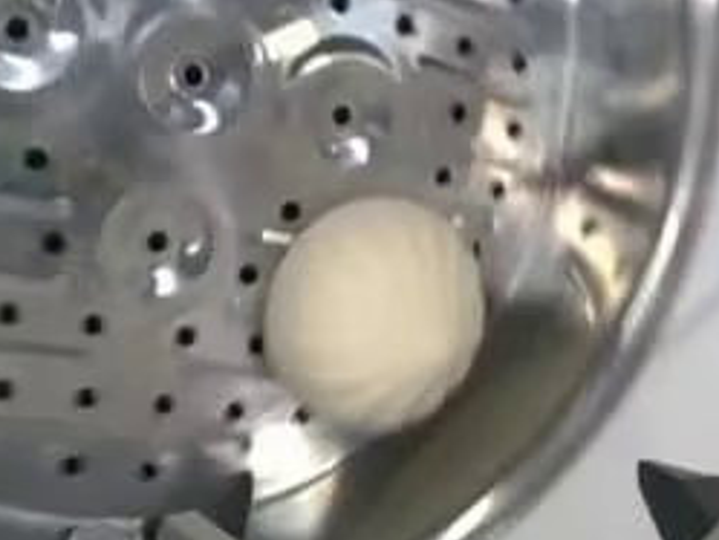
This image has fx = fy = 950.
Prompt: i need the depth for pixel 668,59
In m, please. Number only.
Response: 0.302

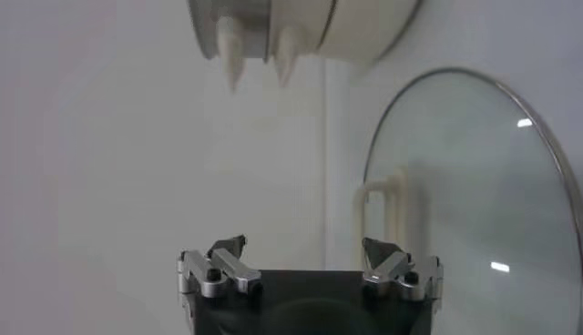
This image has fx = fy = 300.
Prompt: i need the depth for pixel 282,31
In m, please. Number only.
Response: 0.278

